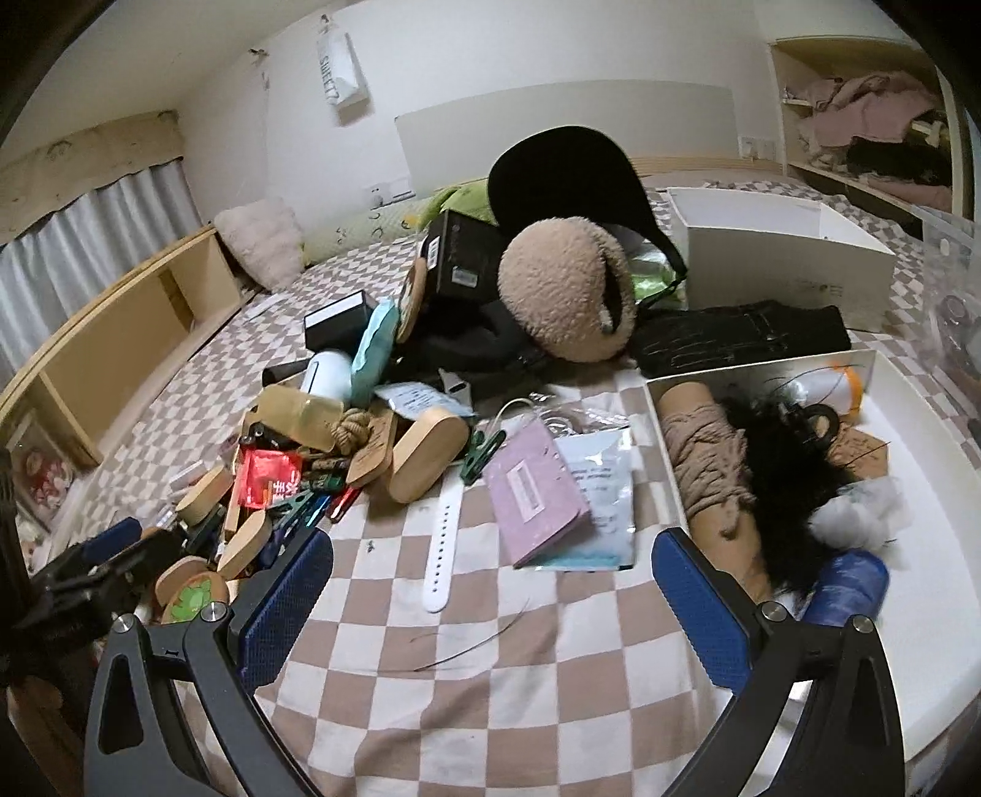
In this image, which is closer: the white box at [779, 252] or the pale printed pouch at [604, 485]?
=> The closer one is the pale printed pouch.
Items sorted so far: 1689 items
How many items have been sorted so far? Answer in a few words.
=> 1689 items
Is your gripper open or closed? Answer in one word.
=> Open
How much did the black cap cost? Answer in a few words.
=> Can't tell from the photo.
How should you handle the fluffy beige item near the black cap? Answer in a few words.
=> Grip gently, avoid crushing it.
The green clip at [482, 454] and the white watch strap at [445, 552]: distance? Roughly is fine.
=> It comes to 3 inches.
